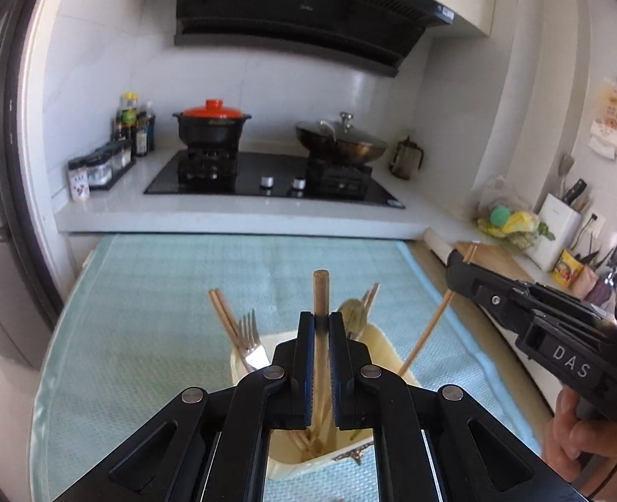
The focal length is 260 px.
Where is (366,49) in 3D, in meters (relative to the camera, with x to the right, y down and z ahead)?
(0.210, -0.759, 0.766)

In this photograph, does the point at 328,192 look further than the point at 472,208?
No

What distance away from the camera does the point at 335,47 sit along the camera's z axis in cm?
76.4

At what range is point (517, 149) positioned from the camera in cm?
69.7

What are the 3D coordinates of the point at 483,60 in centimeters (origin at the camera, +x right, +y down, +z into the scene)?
(61.8, -68.9, 60.0)

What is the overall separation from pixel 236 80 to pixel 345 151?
0.546 m

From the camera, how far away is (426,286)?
0.558 m

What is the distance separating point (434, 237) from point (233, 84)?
2.945 feet

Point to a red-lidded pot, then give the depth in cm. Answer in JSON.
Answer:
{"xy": [212, 122], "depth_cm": 62.5}

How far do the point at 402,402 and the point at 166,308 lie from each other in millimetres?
411

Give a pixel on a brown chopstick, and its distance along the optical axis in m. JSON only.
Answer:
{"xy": [320, 290], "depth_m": 0.130}

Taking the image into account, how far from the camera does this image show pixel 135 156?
0.770m

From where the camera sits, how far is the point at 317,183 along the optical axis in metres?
0.784

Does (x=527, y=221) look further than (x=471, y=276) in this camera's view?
Yes

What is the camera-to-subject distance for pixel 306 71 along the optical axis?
871mm

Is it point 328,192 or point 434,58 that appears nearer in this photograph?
point 328,192

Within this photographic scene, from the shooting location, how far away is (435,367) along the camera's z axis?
372 mm

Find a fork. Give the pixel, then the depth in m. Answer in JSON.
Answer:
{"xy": [249, 333], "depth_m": 0.217}

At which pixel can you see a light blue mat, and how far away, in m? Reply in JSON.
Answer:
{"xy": [149, 294], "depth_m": 0.393}

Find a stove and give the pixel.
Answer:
(274, 179)

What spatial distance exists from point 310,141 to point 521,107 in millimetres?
783

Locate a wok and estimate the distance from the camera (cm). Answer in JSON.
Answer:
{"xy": [342, 140], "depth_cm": 68.0}

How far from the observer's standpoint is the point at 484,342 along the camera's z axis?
1.411 ft
